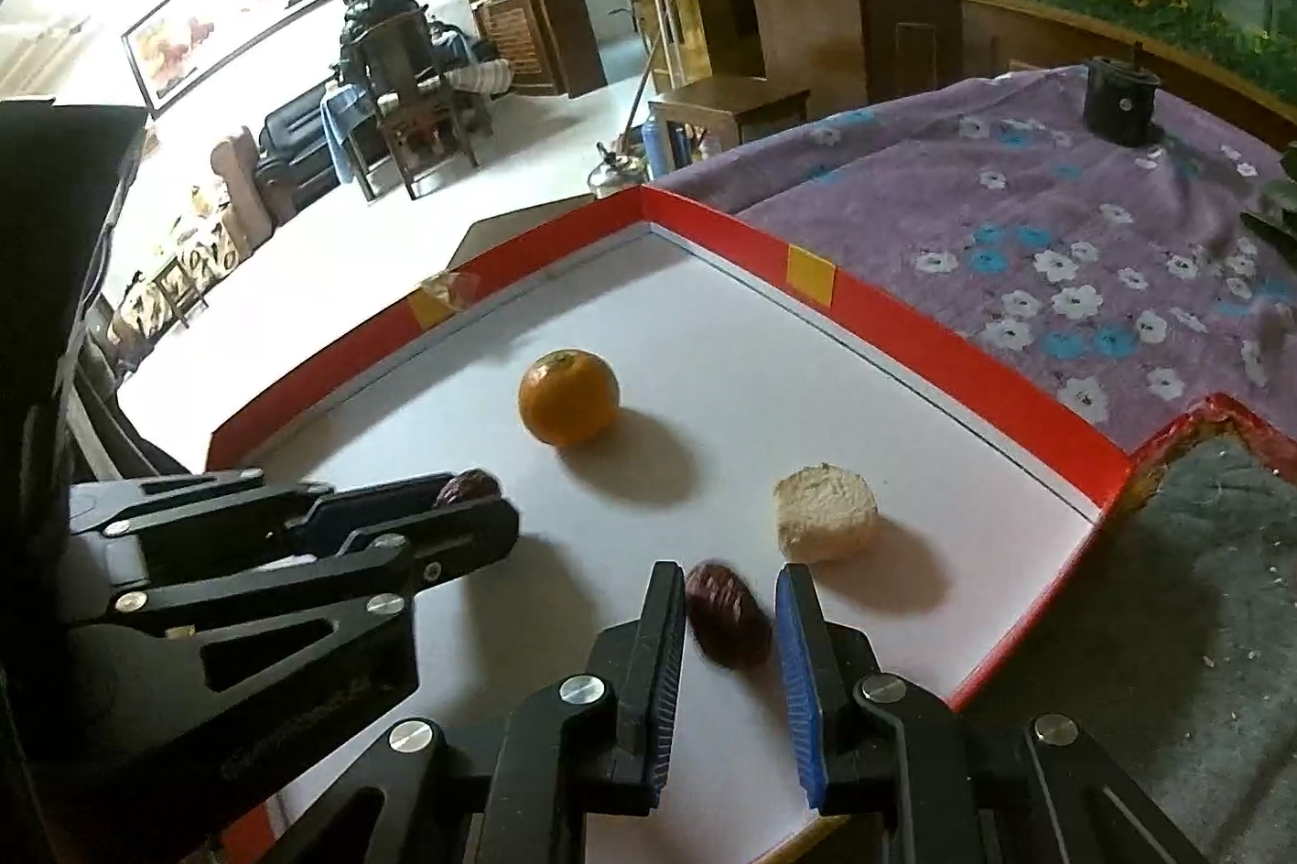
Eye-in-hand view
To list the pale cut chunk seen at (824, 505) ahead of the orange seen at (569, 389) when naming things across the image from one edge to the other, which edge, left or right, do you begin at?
right
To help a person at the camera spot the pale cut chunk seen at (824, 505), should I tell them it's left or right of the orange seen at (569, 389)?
right
